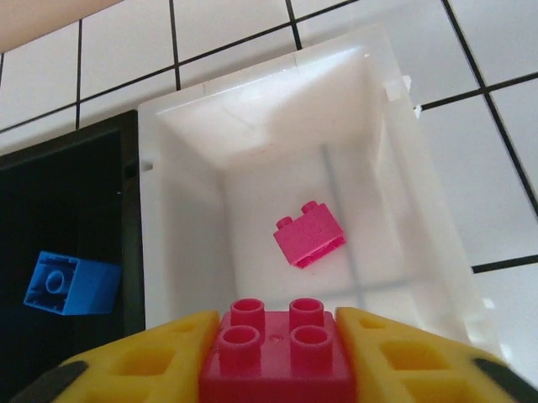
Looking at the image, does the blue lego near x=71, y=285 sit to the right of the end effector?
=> nope
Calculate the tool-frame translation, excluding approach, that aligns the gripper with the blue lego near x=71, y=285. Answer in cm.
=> left: 11.5 cm, down: 5.3 cm
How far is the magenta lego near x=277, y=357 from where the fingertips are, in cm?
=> 1.9 cm
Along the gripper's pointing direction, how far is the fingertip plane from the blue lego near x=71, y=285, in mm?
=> 80 mm
